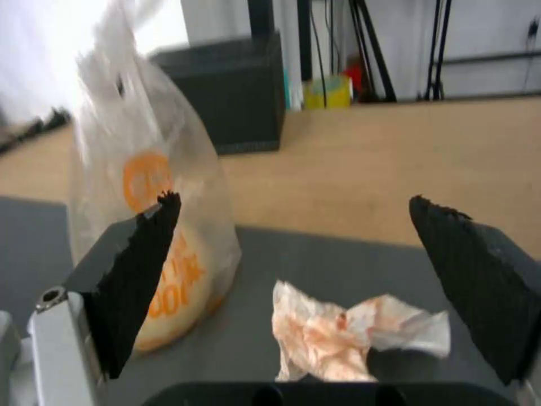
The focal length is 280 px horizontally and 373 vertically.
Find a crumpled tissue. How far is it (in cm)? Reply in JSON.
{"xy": [350, 332], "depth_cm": 14.8}
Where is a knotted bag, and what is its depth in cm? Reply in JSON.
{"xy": [198, 217], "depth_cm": 18.1}
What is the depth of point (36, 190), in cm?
38.6
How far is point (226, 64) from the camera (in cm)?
34.3
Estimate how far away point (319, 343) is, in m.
0.153
